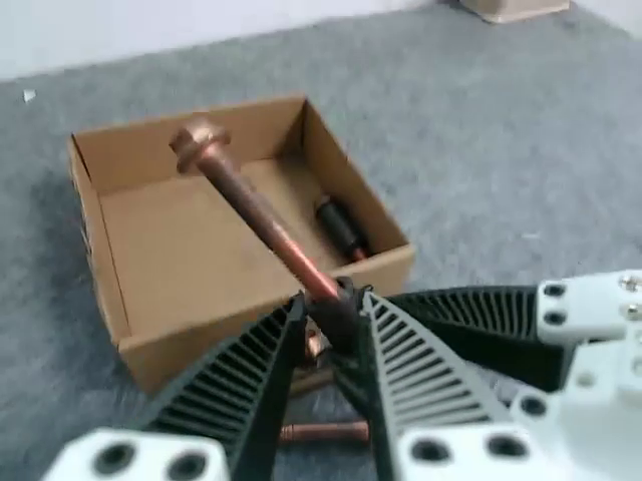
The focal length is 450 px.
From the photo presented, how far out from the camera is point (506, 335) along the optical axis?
0.14m

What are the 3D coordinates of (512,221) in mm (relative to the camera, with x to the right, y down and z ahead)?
(139, -12, 330)

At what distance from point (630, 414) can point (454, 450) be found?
4.4 cm

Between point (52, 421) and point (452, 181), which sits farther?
point (452, 181)

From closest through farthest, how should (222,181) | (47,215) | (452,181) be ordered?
(222,181)
(47,215)
(452,181)

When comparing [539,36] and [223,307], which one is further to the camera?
[539,36]

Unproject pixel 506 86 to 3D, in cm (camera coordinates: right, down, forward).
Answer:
(18.3, -15.0, 44.8)

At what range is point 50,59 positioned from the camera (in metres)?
0.38

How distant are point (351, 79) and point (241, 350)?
36.9 cm

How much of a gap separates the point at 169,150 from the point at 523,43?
1.382 feet

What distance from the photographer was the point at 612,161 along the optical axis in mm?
390

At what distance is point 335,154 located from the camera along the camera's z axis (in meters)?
0.30

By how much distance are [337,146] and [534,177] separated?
17.6 centimetres

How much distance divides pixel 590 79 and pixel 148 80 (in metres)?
0.44

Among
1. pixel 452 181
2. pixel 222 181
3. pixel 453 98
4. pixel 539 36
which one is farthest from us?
pixel 539 36

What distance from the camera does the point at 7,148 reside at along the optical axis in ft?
1.07

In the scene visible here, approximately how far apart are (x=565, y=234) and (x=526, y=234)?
0.099ft

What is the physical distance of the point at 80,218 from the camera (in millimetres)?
292

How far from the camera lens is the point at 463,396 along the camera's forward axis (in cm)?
8.6

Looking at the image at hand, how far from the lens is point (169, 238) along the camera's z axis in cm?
28.6

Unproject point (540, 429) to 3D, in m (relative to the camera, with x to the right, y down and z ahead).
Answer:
(0.048, 0.042, 0.099)

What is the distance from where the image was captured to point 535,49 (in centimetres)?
50.5

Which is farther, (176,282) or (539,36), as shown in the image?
(539,36)
